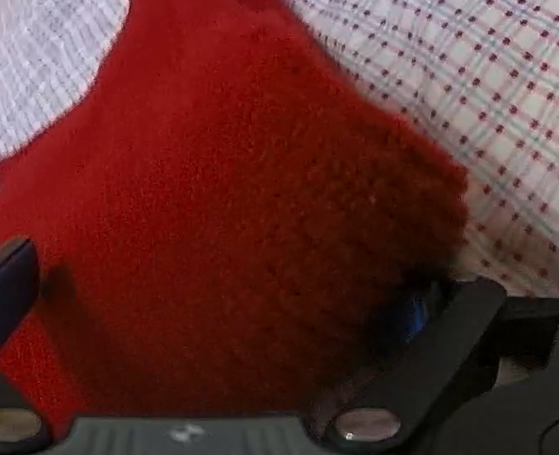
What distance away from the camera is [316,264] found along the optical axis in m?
0.115

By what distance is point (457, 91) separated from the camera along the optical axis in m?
0.142

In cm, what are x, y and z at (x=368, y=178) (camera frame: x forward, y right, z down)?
(11.5, 1.7, -0.9)

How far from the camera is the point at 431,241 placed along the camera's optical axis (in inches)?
4.68

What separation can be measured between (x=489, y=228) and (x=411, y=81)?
0.163 feet

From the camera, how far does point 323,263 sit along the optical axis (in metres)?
0.115

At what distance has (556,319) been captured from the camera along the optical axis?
0.088 metres

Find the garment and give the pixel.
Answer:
[223,187]

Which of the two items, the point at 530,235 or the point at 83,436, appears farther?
the point at 530,235

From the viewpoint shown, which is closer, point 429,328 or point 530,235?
point 429,328

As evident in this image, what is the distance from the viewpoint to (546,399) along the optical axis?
65 millimetres

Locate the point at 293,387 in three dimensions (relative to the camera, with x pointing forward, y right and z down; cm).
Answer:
(12.0, 0.3, 3.2)

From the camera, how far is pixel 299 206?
0.382ft

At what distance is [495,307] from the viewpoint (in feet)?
0.300

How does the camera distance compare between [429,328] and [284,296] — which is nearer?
[429,328]

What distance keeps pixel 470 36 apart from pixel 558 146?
0.045 metres

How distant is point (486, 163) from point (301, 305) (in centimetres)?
5.1

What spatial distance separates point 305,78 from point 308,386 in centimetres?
6.2
